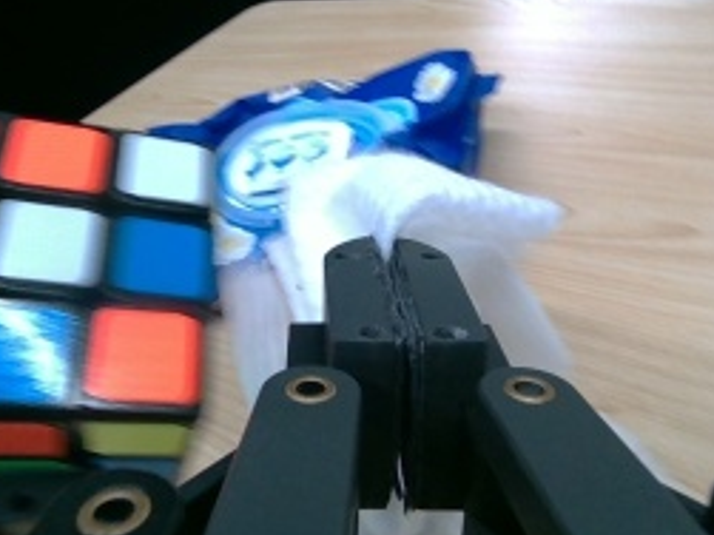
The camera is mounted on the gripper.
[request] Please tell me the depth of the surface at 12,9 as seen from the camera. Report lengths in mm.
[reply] 937 millimetres
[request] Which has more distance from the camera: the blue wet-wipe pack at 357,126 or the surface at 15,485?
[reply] the blue wet-wipe pack at 357,126
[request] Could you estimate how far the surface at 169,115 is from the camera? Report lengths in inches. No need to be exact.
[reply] 19 inches
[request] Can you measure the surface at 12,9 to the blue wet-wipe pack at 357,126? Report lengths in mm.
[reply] 889 millimetres
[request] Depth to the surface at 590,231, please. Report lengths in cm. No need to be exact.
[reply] 27 centimetres
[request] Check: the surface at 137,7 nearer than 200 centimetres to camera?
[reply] yes
